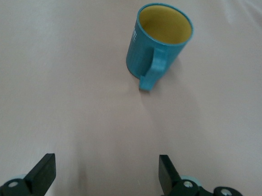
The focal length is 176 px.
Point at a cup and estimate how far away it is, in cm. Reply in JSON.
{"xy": [158, 48], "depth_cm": 22.1}
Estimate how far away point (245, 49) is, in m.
0.38
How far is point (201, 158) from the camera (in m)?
0.25
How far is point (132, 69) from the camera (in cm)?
28.5
